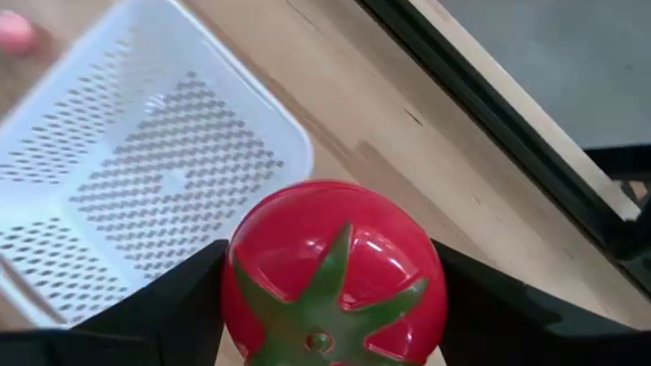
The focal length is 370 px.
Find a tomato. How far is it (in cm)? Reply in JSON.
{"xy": [333, 299], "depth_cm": 7.7}
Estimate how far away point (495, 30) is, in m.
1.115
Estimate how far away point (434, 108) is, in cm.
29.1
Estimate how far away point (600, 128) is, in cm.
111.0
